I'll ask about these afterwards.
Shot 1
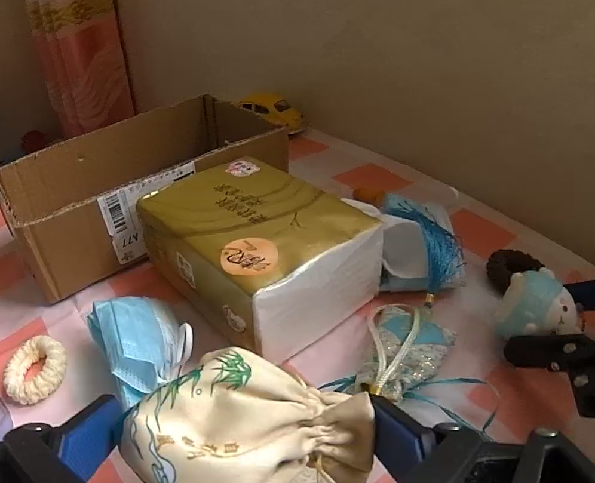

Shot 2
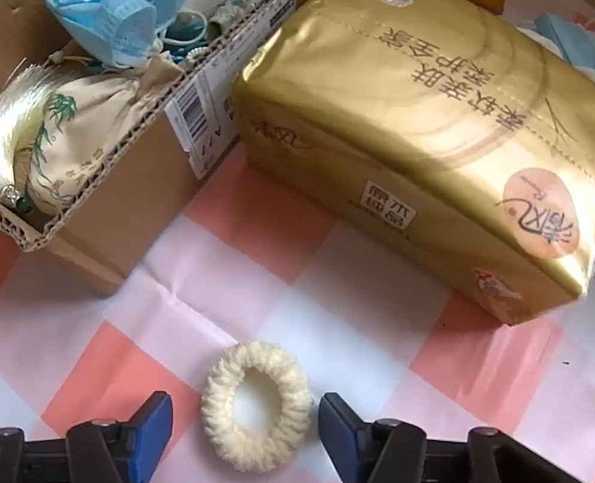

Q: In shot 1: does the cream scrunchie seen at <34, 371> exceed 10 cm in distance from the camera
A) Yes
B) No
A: A
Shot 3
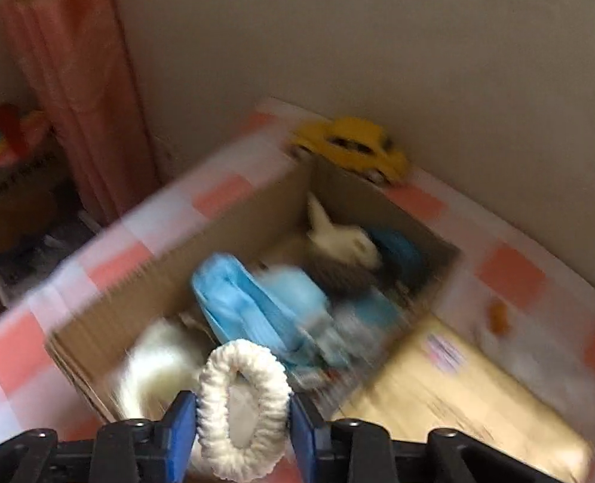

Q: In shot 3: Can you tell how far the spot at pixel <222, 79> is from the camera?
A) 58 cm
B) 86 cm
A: A
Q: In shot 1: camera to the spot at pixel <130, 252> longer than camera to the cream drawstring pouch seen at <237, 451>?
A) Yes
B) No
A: A
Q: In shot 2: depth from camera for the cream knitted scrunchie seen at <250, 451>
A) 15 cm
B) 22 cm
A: A
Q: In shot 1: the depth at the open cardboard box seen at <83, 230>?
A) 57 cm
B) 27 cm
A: B
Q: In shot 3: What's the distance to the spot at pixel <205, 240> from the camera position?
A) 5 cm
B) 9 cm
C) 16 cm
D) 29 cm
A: D
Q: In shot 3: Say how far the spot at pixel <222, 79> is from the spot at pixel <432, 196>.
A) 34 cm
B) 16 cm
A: A
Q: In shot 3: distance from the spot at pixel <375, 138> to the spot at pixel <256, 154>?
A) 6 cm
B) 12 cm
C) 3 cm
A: B
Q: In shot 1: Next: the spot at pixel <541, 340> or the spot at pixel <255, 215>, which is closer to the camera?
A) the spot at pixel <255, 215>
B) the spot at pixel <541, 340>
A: B
